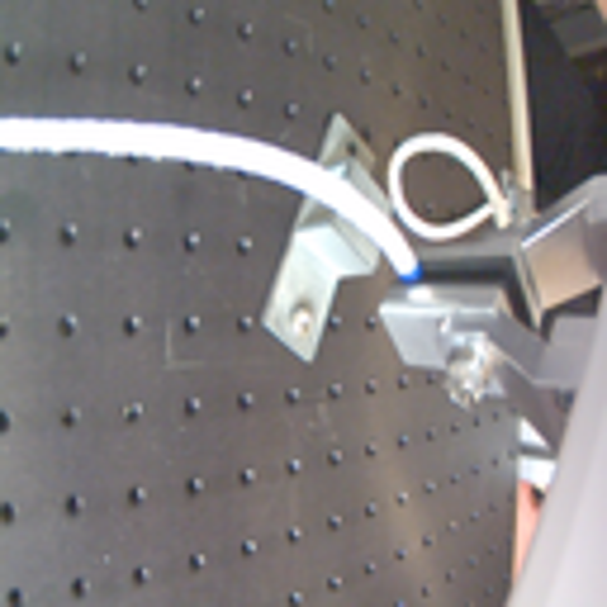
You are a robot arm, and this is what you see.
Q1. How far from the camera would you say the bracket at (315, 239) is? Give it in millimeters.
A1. Looks like 212 millimeters.

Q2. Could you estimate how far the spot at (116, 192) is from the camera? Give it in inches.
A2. It's about 6.8 inches away.

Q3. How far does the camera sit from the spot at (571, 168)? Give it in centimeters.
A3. 84.7 centimeters from the camera.

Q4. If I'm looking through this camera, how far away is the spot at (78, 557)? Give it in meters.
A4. I'd estimate 0.161 meters.

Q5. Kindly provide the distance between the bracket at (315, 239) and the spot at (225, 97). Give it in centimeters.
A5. Somewhere around 5.9 centimeters.

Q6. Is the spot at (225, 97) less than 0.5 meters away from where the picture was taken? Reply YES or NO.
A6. YES

